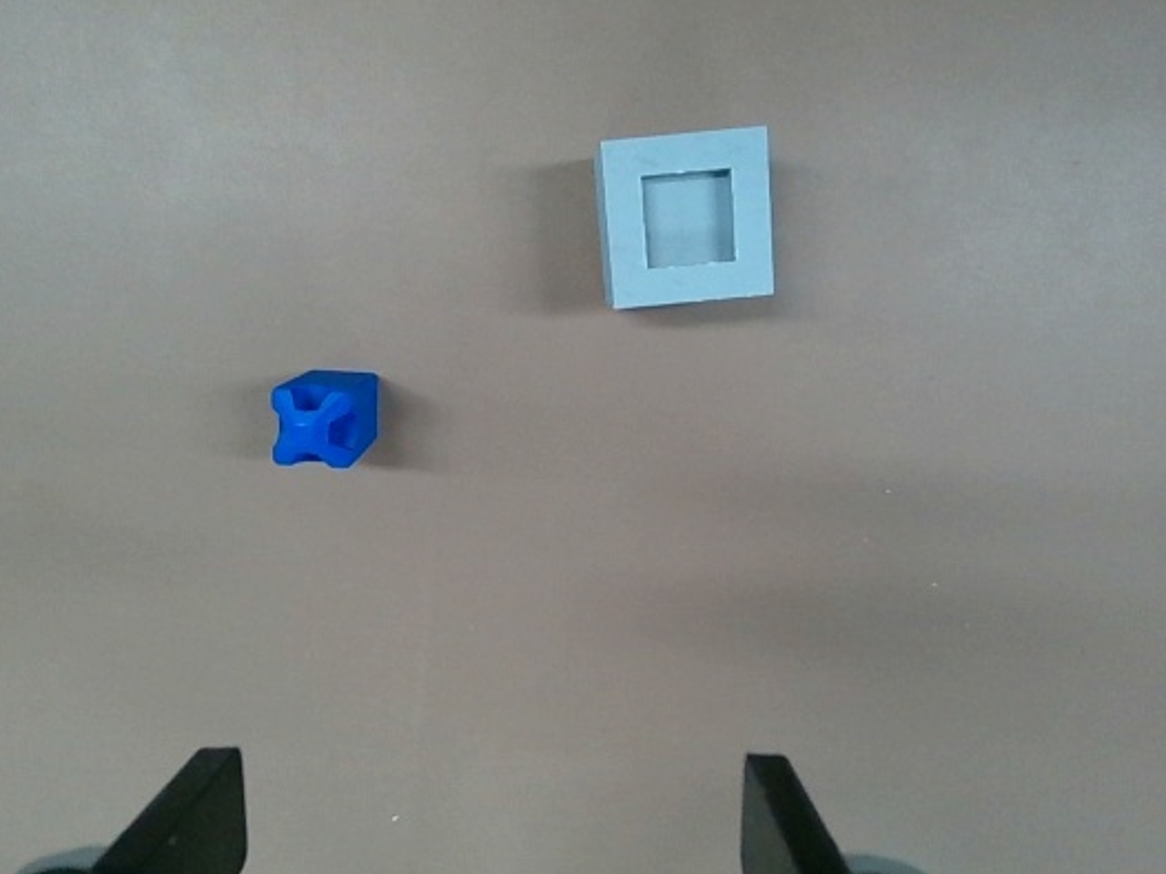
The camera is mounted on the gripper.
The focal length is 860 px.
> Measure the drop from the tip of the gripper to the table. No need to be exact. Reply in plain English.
The drop is 17 inches.
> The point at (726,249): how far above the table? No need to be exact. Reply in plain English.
It's 3 inches up.
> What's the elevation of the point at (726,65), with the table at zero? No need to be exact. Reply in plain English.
Its height is 0 inches.
